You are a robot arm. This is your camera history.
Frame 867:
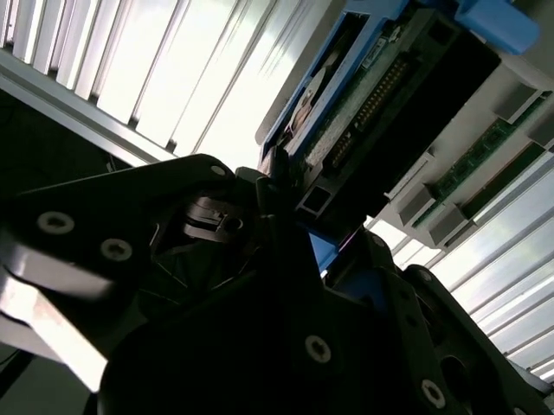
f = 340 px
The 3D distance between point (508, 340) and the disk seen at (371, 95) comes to 41.4 cm.
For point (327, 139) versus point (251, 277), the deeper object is point (327, 139).
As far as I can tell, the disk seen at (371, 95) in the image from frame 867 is 10.3 cm from the camera.
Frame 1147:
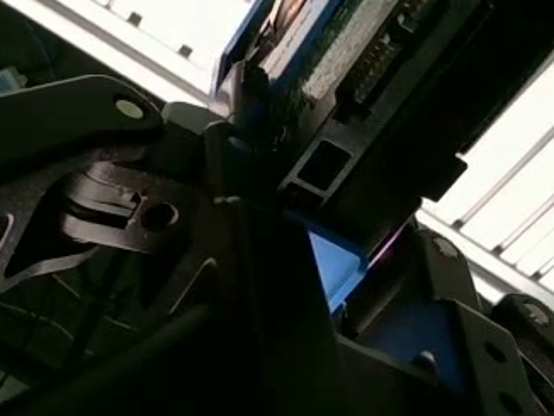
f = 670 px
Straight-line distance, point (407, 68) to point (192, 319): 5.2 cm.
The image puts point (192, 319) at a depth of 8.6 cm.
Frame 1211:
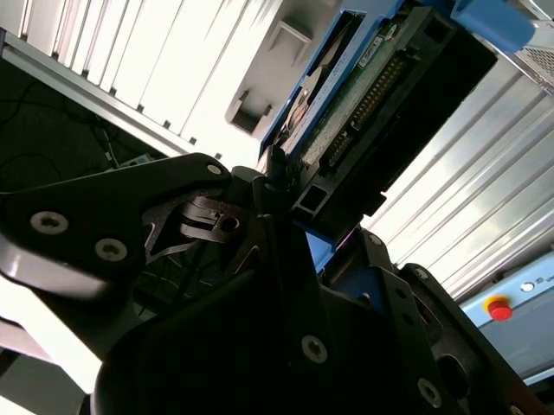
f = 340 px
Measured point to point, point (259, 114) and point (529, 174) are 36.0 cm apart.
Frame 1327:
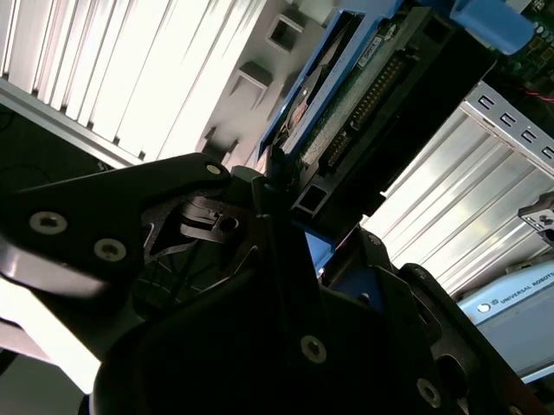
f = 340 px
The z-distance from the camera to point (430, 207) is 48.4 cm.
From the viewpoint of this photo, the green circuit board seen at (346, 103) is 11.0 cm away.
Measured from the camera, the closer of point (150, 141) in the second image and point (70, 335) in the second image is point (150, 141) in the second image.
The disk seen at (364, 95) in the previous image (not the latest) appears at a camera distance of 10.2 cm.
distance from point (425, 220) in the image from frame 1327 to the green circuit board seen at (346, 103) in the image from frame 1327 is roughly 43.5 cm
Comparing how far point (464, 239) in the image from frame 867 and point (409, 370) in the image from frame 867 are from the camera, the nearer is point (409, 370) in the image from frame 867.
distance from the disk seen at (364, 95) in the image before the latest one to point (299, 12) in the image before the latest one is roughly 32.2 cm
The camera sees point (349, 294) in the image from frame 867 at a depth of 11.3 cm.
